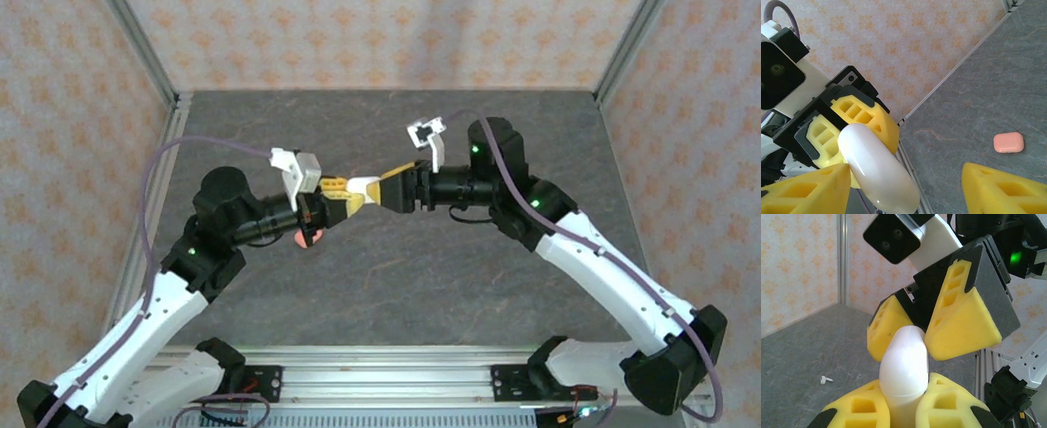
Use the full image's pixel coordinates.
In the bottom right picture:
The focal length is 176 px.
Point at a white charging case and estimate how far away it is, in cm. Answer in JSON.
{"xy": [904, 365], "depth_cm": 7.1}
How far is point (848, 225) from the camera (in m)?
0.77
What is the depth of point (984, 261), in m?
0.10
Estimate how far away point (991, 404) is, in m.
0.48
